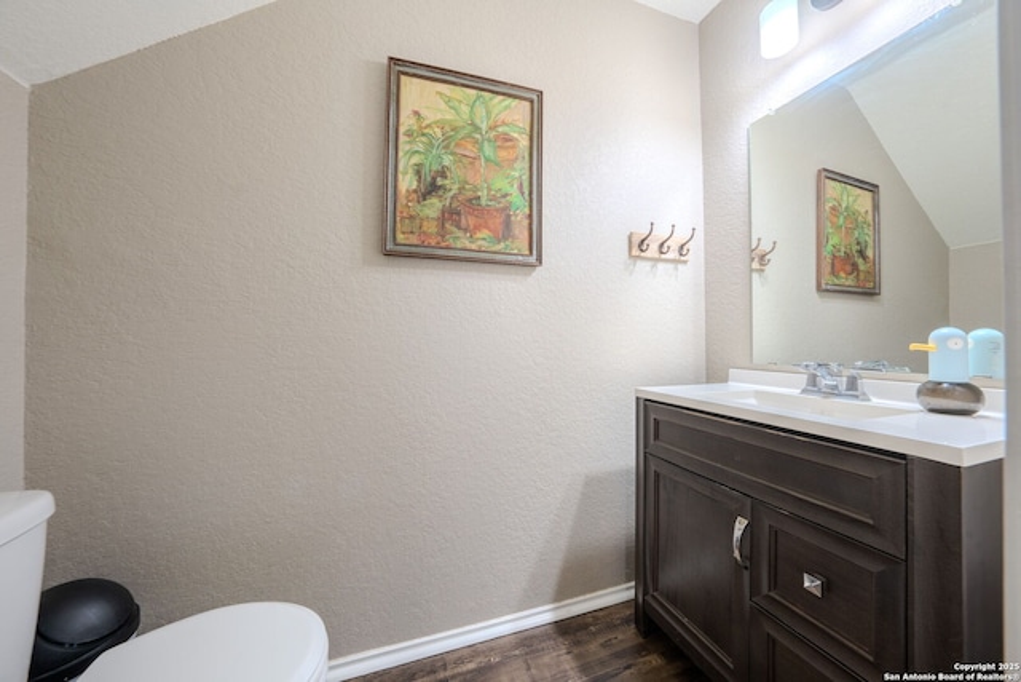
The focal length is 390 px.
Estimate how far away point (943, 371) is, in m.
0.950
